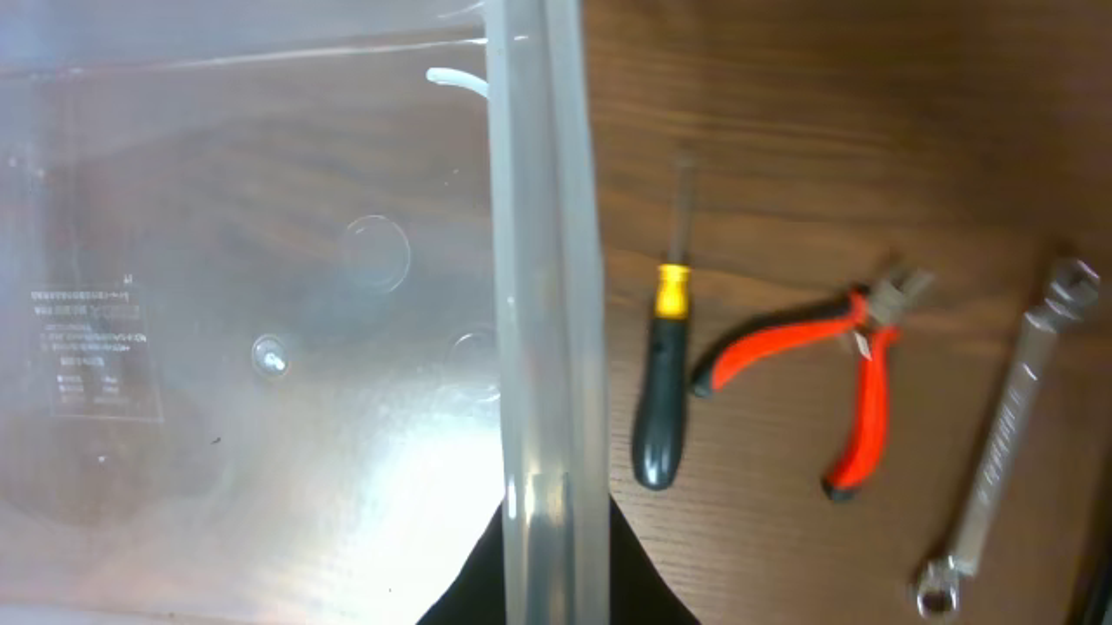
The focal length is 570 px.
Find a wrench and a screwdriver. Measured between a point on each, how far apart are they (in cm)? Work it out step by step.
Wrench: at (1071, 294), depth ≈ 23.9 cm
Screwdriver: at (662, 407), depth ≈ 24.5 cm
Difference across the image ≈ 18.1 cm
Depth difference = 24.5 - 23.9 = 0.6 cm
Distance = sqrt(difference across the image^2 + depth difference^2) = sqrt(18.1^2 + 0.6^2) = 18.1 cm
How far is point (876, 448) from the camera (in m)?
0.25
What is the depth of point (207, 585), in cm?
29.2
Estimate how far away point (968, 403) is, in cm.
24.7
